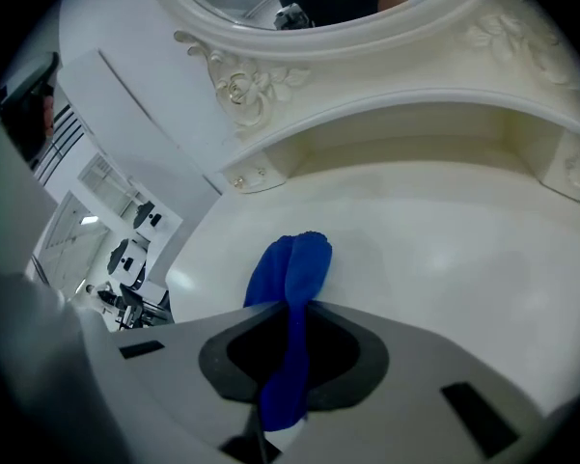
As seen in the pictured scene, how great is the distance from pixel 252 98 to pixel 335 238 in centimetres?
31.2

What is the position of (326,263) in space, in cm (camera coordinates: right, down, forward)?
(3.0, 2.6, 11.5)

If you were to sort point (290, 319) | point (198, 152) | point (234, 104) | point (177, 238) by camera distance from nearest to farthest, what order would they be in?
1. point (290, 319)
2. point (234, 104)
3. point (198, 152)
4. point (177, 238)

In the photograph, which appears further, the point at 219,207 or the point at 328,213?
the point at 219,207

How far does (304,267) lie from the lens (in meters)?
0.11

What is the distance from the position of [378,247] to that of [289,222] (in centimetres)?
11.8

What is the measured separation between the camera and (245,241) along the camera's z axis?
22.8 centimetres

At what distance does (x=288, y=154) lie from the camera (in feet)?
0.82

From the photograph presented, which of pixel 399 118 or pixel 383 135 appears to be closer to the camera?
pixel 399 118

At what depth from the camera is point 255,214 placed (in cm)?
26.1

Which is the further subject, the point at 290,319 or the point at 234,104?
the point at 234,104

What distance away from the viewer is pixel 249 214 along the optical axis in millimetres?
273

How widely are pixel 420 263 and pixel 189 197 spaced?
0.87 m

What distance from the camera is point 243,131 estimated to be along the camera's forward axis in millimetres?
312

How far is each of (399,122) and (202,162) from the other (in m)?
0.76

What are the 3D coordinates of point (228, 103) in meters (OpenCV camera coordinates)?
(-0.142, -0.288, 0.252)

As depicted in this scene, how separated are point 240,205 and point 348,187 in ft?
0.77

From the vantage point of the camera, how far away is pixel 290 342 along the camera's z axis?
9.6 centimetres

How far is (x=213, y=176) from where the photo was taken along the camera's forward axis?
2.192 feet

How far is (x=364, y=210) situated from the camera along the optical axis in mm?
145

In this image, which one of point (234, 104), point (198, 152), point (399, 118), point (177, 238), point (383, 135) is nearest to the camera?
point (399, 118)

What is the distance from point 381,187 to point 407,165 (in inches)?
2.09

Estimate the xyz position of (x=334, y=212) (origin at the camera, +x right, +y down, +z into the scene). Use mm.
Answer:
(52, -23, 166)
